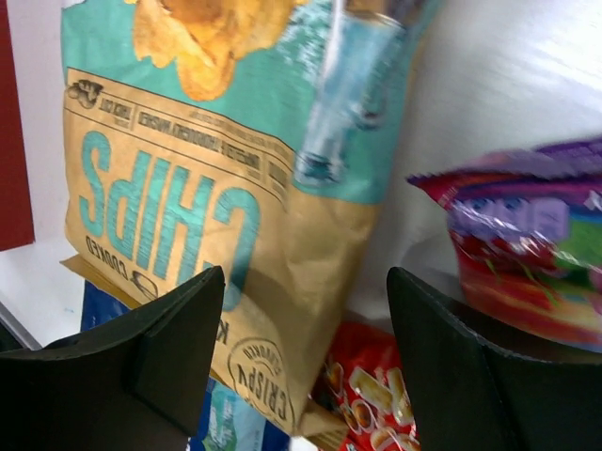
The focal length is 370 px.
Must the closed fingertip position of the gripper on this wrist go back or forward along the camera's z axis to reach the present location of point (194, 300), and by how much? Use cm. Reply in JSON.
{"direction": "back", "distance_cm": 4.1}

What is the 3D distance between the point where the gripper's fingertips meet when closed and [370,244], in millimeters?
34

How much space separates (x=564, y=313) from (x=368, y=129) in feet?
0.253

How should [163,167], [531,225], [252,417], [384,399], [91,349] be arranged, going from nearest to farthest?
[91,349], [531,225], [384,399], [163,167], [252,417]

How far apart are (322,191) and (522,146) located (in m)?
0.073

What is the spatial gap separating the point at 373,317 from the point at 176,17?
15.4 cm

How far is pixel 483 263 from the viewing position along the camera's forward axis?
11.5 centimetres

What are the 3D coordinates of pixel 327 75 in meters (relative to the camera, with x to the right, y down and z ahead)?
(0.005, -0.043, 0.102)

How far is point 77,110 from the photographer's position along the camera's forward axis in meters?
0.183

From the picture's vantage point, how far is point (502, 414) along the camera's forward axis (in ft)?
0.200

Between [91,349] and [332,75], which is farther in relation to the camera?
[332,75]

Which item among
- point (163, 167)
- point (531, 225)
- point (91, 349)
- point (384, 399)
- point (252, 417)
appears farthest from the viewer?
point (252, 417)

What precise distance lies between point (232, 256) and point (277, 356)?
0.142 ft

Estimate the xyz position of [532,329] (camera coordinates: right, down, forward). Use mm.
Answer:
(71, 31, 116)

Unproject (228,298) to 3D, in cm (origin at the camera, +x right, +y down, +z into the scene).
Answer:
(-3.4, 2.8, 15.6)

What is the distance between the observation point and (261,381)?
15.5cm

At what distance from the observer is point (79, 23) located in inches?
6.89

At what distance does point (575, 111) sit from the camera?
116 mm

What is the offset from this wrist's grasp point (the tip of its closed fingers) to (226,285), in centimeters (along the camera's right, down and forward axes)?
(-3.3, 0.5, 0.6)

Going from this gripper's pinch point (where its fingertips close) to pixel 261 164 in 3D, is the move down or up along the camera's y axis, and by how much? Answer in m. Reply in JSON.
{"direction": "up", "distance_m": 0.042}

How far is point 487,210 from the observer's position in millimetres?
104

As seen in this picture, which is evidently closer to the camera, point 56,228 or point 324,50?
point 324,50

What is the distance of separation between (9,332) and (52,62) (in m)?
0.316

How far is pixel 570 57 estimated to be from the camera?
11.4 centimetres

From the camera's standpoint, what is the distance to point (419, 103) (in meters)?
0.139

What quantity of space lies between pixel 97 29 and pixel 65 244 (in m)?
0.199
